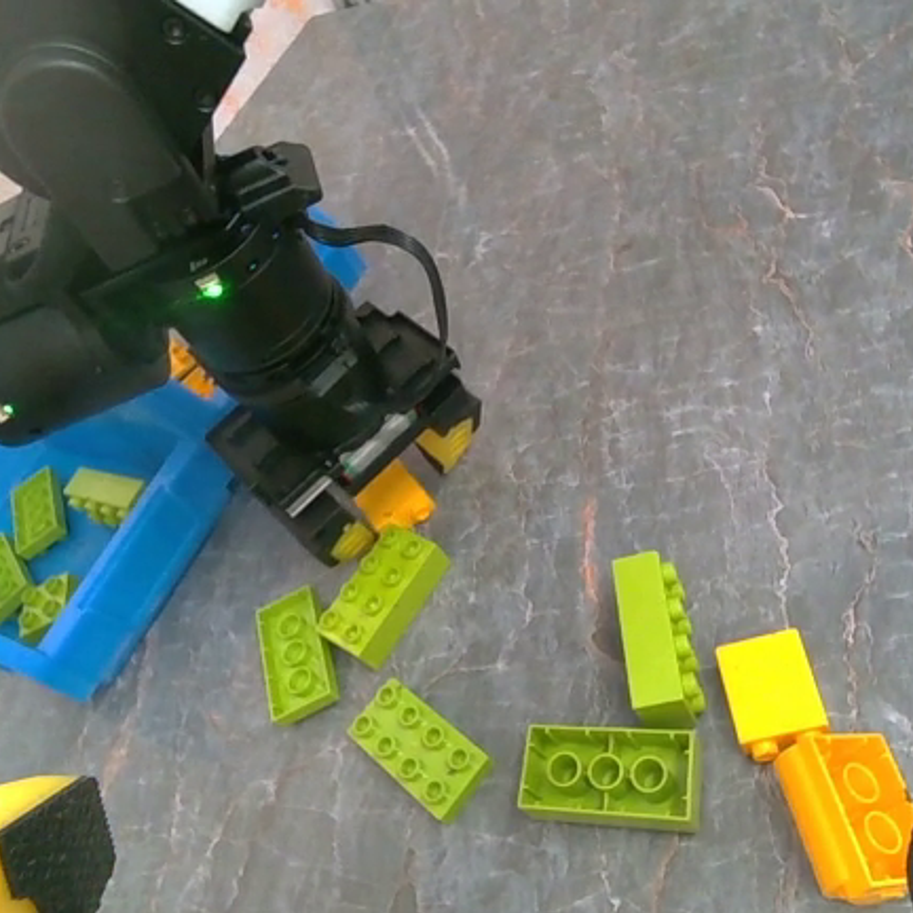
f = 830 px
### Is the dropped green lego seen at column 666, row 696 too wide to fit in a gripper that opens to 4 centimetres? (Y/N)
N

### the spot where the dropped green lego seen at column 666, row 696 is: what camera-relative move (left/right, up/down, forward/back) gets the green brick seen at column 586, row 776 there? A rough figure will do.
Right: 3 centimetres, then up: 3 centimetres, then back: 1 centimetre

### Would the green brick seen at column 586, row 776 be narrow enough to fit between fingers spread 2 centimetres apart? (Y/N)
N

